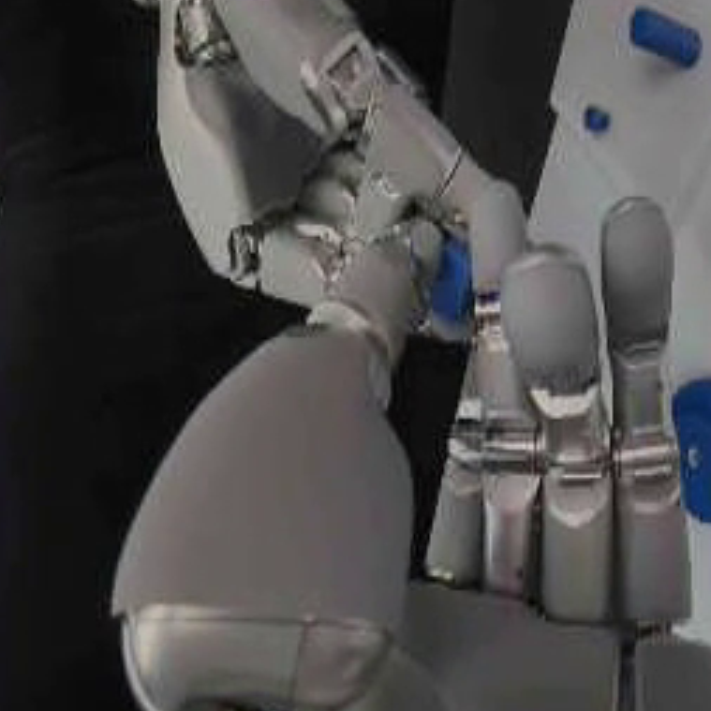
Which is farther away in this picture, the surface at (625, 23) or the surface at (465, 85)?
1. the surface at (465, 85)
2. the surface at (625, 23)
1
Not the pixel distance, the real one: how far is the surface at (490, 125) from the surface at (681, 361)?
1. 27 inches
2. 13 inches
2
Any idea how far the surface at (597, 192) is from the surface at (237, 321)?
1. 44 inches
2. 13 inches
3. 19 inches
4. 29 inches
4
The surface at (490, 125) closer than 10 inches to the lens?
1. No
2. Yes
1
Depth to the surface at (681, 361), please.
1. 4 inches
2. 7 inches
3. 2 inches
4. 12 inches
2
